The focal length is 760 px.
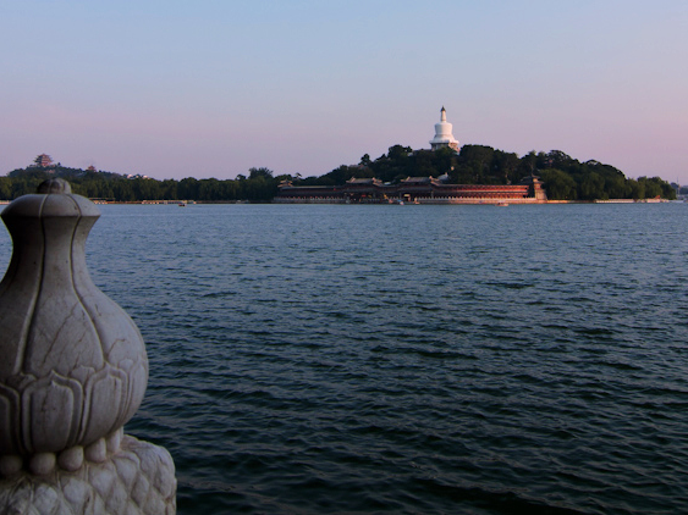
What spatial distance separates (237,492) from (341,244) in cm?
3676

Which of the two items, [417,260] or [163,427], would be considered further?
[417,260]

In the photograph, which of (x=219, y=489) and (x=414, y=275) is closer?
(x=219, y=489)

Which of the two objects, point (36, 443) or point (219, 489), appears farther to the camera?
point (219, 489)

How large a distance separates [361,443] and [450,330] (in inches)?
287

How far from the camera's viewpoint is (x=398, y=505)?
23.5 ft

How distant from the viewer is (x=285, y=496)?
7.38 metres

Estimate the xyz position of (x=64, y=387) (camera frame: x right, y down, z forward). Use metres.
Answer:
(-0.96, 0.45, 2.66)

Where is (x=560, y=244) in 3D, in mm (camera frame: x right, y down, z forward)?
(12406, -731, 42829)

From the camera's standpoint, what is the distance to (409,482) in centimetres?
766

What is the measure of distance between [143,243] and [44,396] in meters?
45.6

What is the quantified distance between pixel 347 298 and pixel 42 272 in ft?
58.7

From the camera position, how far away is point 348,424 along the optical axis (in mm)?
9467

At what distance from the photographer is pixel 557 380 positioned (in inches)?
452

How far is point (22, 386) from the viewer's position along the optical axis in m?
2.64

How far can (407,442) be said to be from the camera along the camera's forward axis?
879 cm

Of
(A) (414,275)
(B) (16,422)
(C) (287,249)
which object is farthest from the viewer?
(C) (287,249)

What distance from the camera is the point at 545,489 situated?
24.3 feet

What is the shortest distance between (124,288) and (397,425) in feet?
53.8

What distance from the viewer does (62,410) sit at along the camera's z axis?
2.67 meters

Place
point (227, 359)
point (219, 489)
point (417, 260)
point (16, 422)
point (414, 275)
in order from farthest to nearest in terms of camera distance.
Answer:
point (417, 260) > point (414, 275) > point (227, 359) > point (219, 489) > point (16, 422)

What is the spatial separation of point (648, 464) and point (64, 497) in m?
6.84

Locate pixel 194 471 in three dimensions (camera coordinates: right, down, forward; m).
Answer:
(-1.55, 2.24, 7.98)
